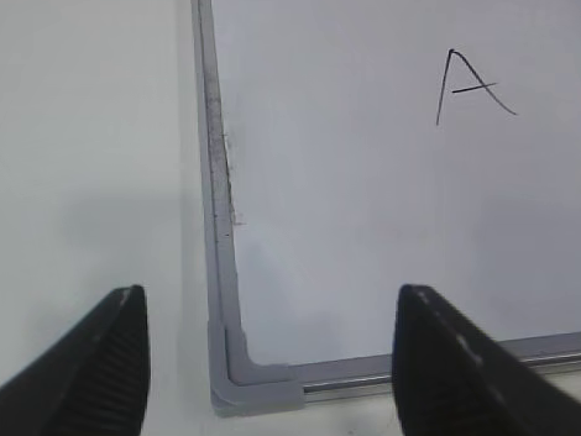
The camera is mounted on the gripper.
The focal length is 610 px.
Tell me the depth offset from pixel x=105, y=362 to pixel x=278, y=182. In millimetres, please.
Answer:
Roughly 308 millimeters.
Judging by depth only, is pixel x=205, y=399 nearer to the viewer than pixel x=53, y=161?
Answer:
Yes.
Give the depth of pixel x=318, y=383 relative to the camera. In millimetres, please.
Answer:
Roughly 318 millimeters.
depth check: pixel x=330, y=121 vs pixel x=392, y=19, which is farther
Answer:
Pixel x=392, y=19.
